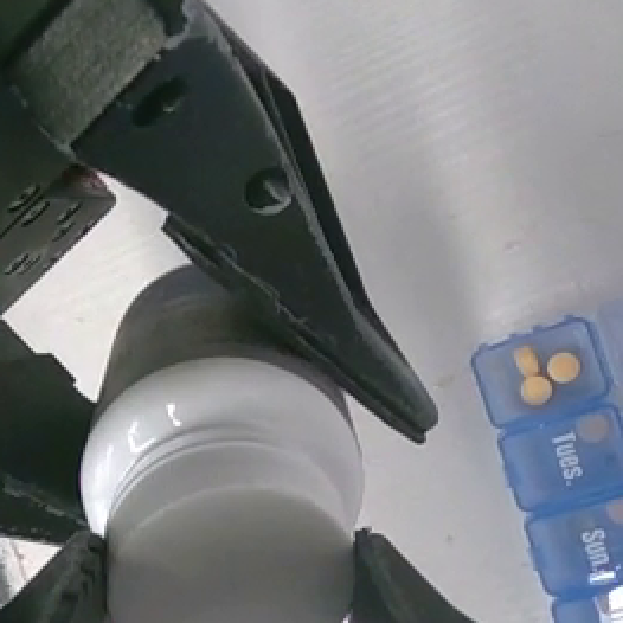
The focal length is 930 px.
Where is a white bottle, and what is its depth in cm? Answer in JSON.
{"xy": [221, 467], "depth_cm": 13.4}
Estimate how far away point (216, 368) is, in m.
0.152
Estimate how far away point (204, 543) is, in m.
0.135
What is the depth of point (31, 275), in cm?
20.0
